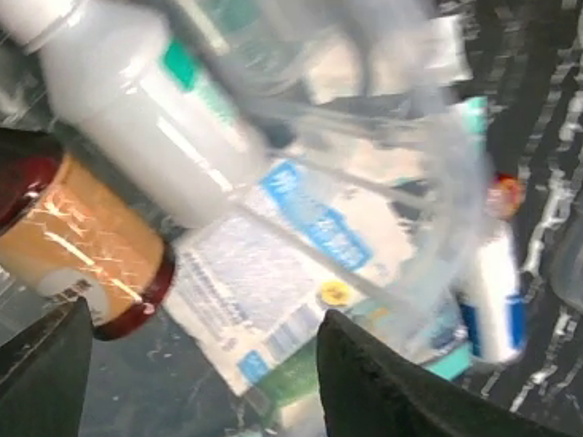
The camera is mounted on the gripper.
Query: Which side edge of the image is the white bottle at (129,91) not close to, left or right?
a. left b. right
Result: b.
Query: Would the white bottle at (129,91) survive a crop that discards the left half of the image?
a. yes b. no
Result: b.
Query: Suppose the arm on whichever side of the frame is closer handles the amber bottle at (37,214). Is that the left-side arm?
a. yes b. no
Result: a.
